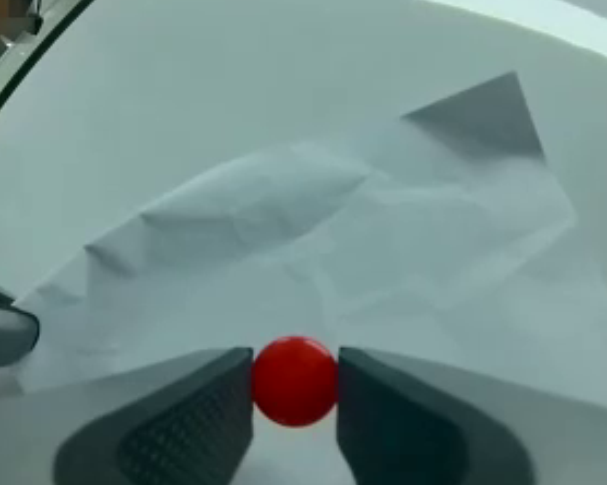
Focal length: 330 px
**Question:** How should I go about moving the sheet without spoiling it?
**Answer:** Lift it gently by its edges and avoid pulling hard, so it doesn't tear or crumple further.

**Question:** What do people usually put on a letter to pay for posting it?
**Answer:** A postage stamp

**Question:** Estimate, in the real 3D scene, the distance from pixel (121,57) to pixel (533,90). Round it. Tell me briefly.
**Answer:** My estimate is 0.29 meters.

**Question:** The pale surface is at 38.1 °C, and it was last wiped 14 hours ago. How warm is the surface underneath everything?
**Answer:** 38.1 °C

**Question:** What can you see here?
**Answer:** A shiny red round object between dark gripper jaws, a thin white sheet, a pale surface, and part of something dark and grey at the left edge.

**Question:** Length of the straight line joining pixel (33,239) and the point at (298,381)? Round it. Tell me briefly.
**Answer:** 0.19 meters or so.

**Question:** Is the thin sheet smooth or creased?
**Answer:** Creased, with a corner turned over

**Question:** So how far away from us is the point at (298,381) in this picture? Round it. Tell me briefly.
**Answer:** About 0.11 meters from the camera.

